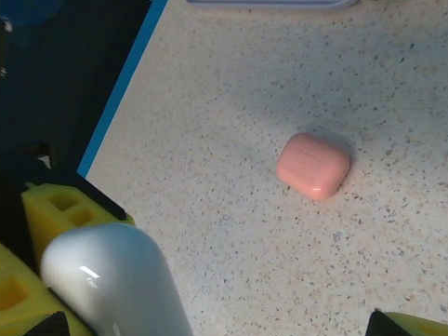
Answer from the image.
Query: Do you know how wide the salmon-pink rounded charging case located at (313, 166) is (centimeters)? Roughly is fine. Digits only.
Result: 6
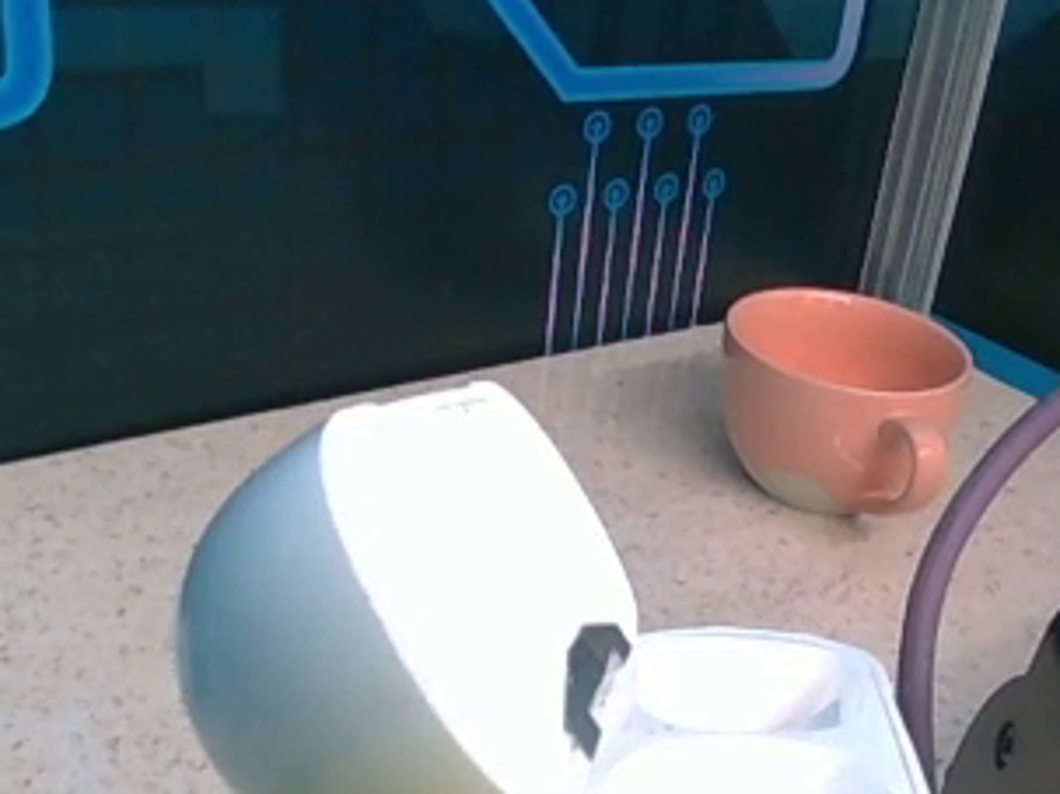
Query: Do you know how wide the cup located at (827, 452) is (centimeters)? Roughly is fine. Digits only.
Result: 11
